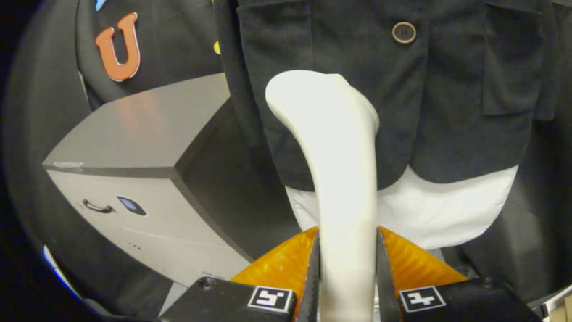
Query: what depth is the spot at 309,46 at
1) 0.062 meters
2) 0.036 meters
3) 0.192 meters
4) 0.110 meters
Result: 3) 0.192 meters
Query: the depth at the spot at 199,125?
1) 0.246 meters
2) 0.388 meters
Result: 1) 0.246 meters
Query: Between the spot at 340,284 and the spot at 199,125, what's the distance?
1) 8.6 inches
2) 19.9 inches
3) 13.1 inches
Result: 1) 8.6 inches
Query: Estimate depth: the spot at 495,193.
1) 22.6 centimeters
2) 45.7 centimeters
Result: 1) 22.6 centimeters
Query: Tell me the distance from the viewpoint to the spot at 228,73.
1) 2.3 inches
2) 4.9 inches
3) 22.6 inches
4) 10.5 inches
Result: 4) 10.5 inches
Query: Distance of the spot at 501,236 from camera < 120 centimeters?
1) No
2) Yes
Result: 2) Yes
